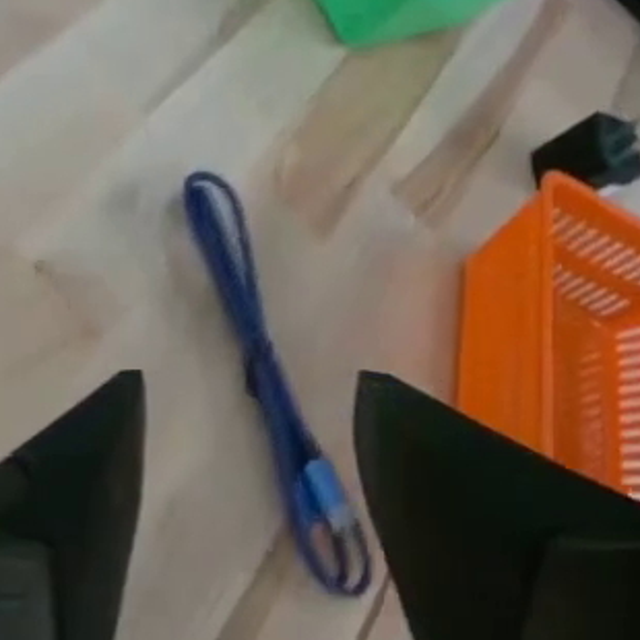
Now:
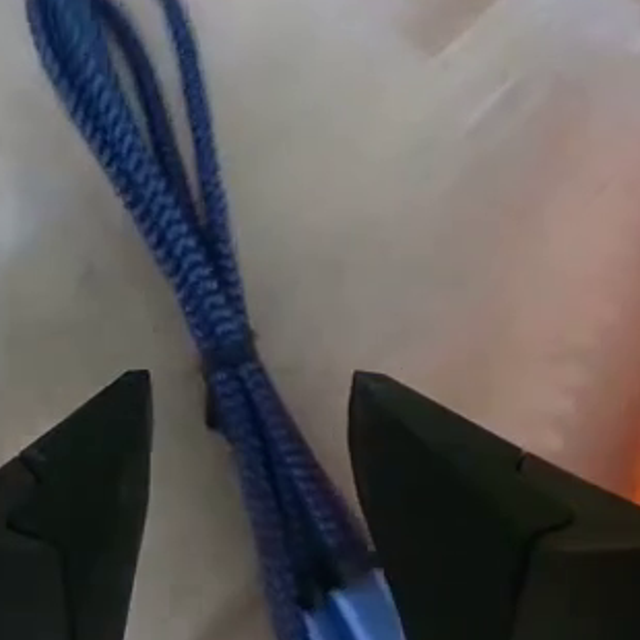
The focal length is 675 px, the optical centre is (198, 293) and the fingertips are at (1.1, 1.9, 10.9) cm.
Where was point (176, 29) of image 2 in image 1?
[238, 215]
